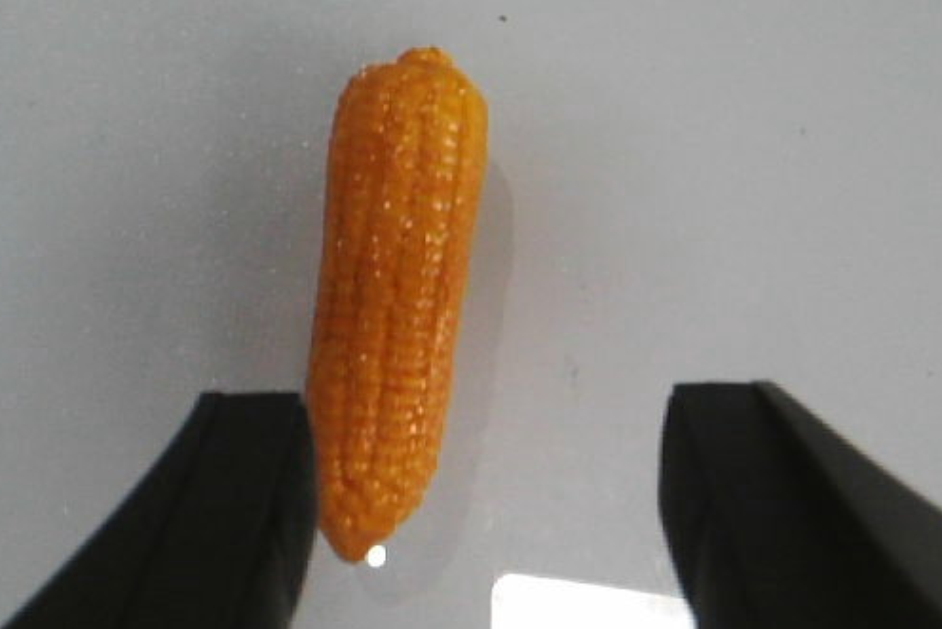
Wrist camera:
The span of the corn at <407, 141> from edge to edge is 1.5 in.
